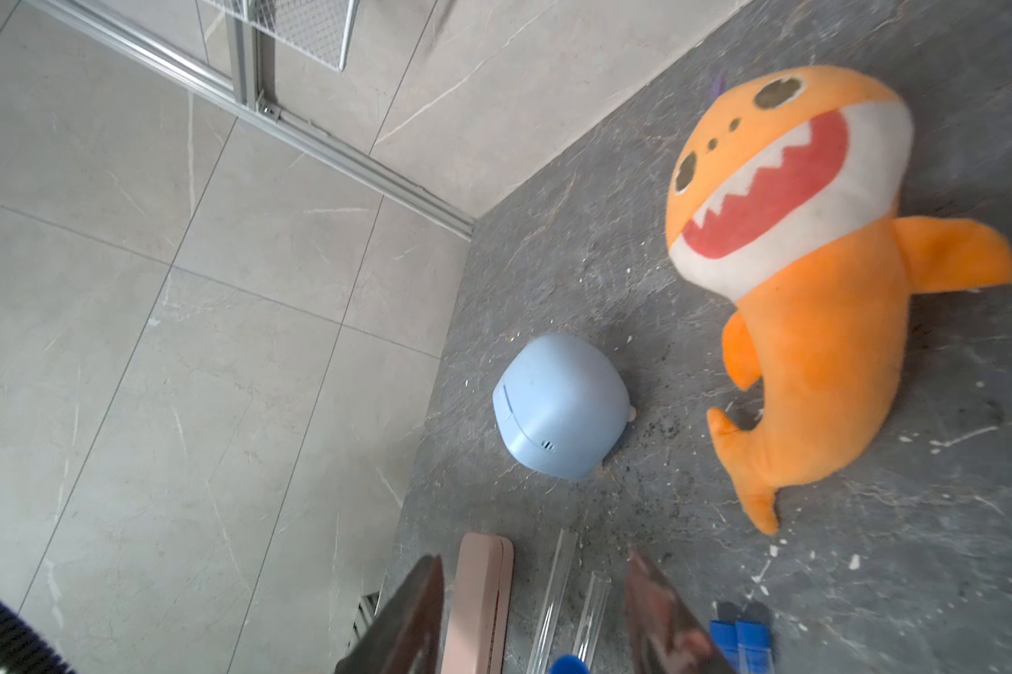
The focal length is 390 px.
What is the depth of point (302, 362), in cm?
68.8
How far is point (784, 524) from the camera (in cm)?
21.7
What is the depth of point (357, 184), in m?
0.77
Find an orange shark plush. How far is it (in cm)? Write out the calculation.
Location: (789, 236)
Edges: (682, 153), (897, 387)
Span in pixels = sqrt((897 - 682)**2 + (387 - 153)**2) = 318 px
Physical span ~ 15.8 cm
Distance = focal length * physical span / span in pixels = 390 * 15.8 / 318 = 19.4 cm
